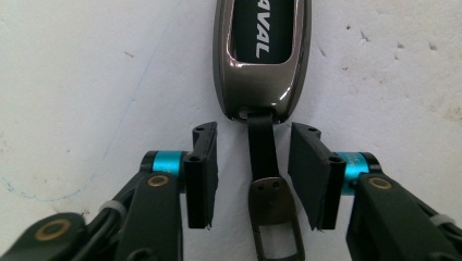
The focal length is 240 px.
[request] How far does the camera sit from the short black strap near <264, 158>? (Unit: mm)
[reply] Maybe 89 mm.
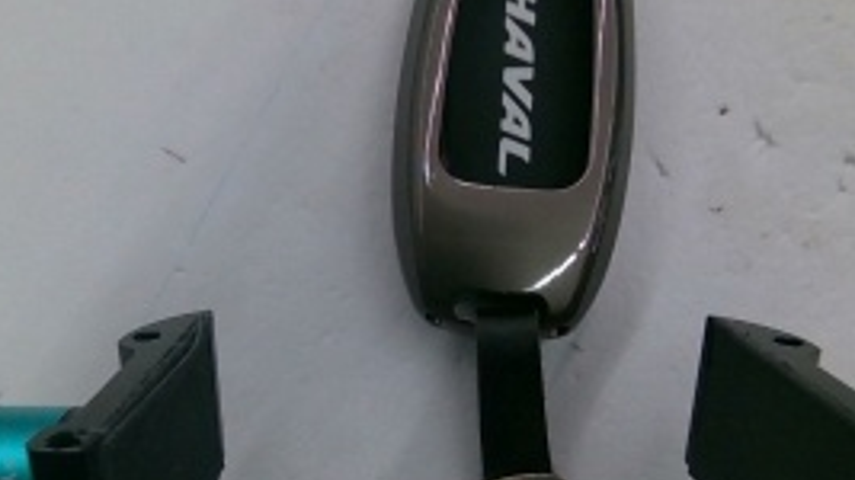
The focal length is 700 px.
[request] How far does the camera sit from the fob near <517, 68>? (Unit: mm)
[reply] Maybe 119 mm.
